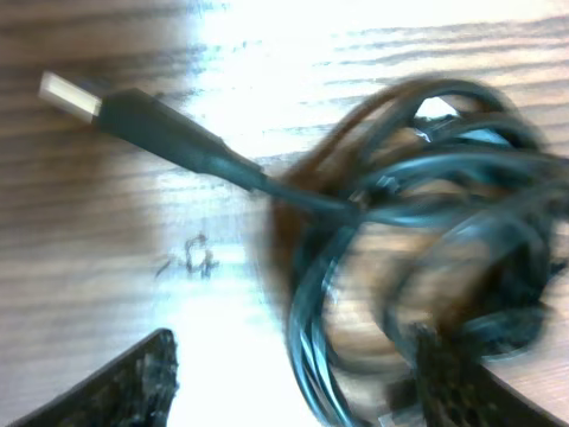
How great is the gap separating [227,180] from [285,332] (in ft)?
0.192

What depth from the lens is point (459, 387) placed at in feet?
0.224

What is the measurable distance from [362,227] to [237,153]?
46mm

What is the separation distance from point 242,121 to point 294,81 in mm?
18

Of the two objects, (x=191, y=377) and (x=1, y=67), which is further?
(x=191, y=377)

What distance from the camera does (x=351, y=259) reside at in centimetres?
12.7

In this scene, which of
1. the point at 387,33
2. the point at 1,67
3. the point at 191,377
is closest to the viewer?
the point at 1,67

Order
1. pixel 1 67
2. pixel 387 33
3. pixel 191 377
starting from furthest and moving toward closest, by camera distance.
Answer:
1. pixel 191 377
2. pixel 387 33
3. pixel 1 67

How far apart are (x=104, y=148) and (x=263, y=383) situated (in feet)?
0.312

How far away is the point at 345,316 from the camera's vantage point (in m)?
0.138

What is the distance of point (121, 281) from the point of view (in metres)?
0.109

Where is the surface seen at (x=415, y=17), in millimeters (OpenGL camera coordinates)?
(37, 56, -107)

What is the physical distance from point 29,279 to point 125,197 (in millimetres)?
33

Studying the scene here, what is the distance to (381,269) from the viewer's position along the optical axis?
0.439 ft

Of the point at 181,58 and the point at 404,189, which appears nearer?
the point at 181,58

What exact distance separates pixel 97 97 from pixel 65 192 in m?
0.025

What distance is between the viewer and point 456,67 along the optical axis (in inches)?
4.60

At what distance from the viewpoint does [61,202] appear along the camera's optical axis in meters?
0.098

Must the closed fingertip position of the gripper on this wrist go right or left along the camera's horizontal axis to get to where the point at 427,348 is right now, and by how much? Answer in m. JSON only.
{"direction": "right", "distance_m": 0.029}

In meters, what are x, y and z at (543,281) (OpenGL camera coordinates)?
(0.099, -0.026, -0.141)

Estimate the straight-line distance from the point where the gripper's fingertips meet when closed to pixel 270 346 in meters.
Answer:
0.041

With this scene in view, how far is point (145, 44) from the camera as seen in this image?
0.299 ft

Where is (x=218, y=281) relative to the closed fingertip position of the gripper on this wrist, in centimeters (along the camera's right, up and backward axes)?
(-2.3, 1.3, -2.3)

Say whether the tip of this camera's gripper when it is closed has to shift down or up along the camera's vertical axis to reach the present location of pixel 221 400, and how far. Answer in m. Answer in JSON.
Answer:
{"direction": "down", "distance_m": 0.031}

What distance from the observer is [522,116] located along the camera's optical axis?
5.16 inches

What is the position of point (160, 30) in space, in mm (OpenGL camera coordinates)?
(-29, 43, -91)

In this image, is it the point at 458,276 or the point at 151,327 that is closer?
the point at 151,327
